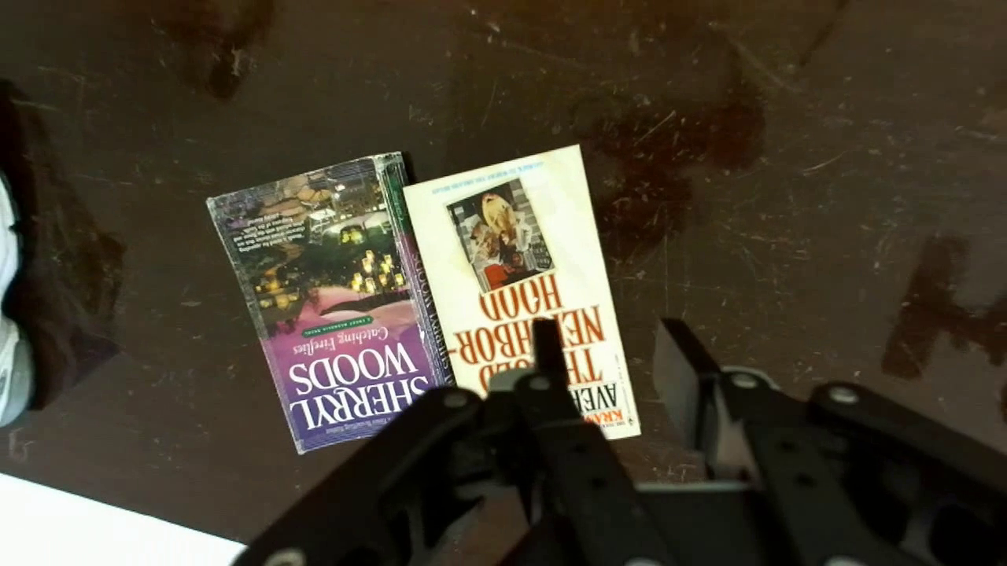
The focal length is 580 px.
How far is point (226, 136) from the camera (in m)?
0.380
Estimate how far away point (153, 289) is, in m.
0.427
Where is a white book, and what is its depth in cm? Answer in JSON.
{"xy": [501, 217], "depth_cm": 35.1}
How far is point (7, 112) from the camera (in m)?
0.414
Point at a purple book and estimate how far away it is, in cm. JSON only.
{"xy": [316, 238], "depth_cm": 38.3}
